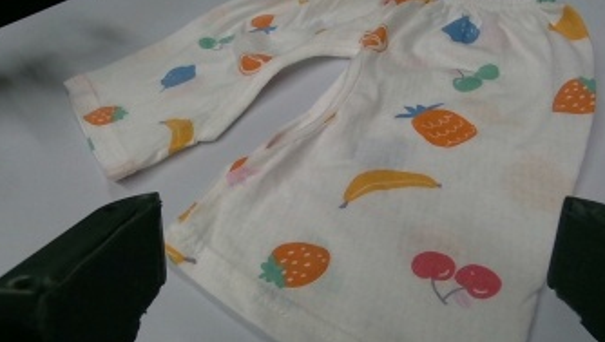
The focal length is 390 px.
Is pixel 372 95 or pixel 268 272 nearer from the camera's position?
pixel 268 272

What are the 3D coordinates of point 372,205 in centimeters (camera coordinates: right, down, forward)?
(3.3, 1.6, 18.3)

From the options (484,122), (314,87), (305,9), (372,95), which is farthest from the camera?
(305,9)

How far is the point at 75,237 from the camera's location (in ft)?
0.225

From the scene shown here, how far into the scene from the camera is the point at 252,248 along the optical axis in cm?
18.0

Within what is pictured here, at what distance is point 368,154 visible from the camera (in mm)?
204

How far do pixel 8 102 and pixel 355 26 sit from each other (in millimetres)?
293

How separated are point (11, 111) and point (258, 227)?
0.262 meters

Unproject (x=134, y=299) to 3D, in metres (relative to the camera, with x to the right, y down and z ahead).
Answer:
(-0.031, 0.024, 0.074)

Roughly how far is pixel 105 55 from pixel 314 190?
0.270 meters

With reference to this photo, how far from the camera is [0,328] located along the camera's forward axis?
0.182 ft

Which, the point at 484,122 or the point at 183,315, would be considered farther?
the point at 484,122

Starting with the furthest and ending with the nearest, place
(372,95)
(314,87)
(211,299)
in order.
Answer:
(314,87) > (372,95) > (211,299)

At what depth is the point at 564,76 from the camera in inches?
8.02

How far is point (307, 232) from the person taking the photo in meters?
0.181

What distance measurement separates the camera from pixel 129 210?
78 millimetres

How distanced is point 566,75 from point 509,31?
62mm

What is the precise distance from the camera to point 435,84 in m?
0.232

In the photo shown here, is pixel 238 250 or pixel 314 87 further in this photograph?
pixel 314 87

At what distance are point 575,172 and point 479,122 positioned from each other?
5.2 centimetres

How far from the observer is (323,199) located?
19.1 centimetres

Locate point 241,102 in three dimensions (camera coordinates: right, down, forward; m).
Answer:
(-0.039, -0.044, 0.256)

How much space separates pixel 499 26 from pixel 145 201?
26.0cm
